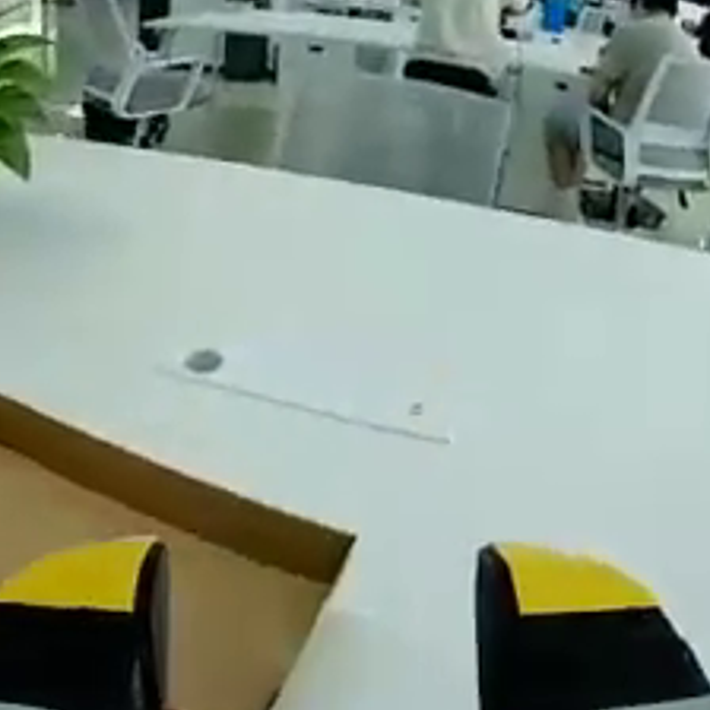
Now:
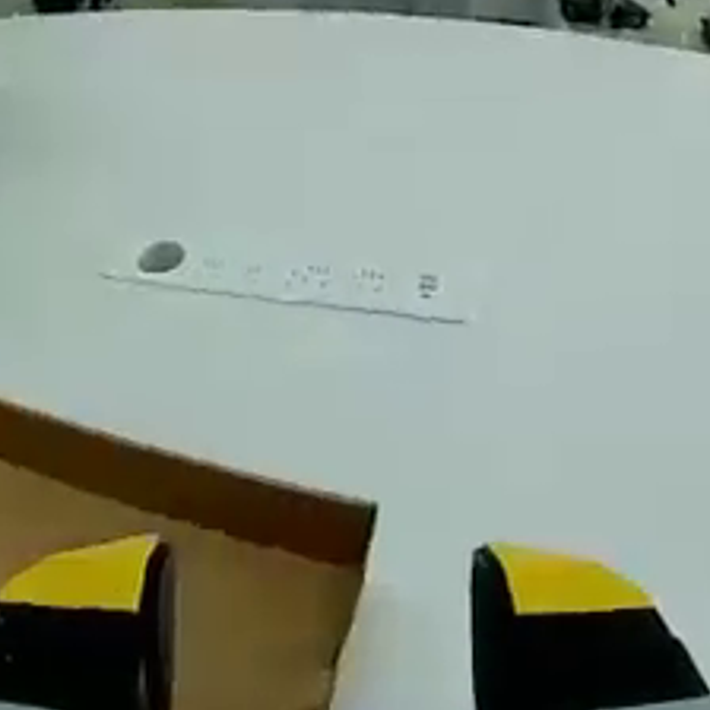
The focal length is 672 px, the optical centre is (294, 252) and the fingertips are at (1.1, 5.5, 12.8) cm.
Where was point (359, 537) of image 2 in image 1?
[335, 559]
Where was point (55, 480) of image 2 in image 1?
[106, 495]
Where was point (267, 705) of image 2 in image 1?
[251, 647]
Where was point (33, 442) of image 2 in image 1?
[94, 461]
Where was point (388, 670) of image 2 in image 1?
[352, 676]
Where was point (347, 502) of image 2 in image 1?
[331, 530]
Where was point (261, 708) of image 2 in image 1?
[249, 647]
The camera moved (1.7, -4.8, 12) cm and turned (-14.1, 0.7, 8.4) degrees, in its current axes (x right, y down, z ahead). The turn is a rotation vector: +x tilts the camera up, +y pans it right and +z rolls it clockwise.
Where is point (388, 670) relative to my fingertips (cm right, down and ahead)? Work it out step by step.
Match in image 1: (352, 676)
Lens distortion: noticeable, but triangulation still works here
Without the rotation = (352, 676) rotated by (14.1, -0.7, -8.4) degrees = (381, 462)
Parallax in y = 462 - 670 = -208 px
Pixels from centre = 462 - 252 = 210 px
Depth = (focal length · move down - pixels from centre · move ahead) / parallax = (672 · (-4.8) - 210 · 12) / (-208) = (-3225.6 - 2520) / (-208) = -5745.6 / (-208) = 27.6 cm
Right of the camera ≈ 4.5 cm
Down from the camera ≈ 20.2 cm
Offset = (right, down, depth) - fingertips = (4.5, 20.2, 27.6) - (1.1, 5.5, 12.8) = (3.4, 14.7, 14.8) cm
Would closing now pinch that exact spot? no
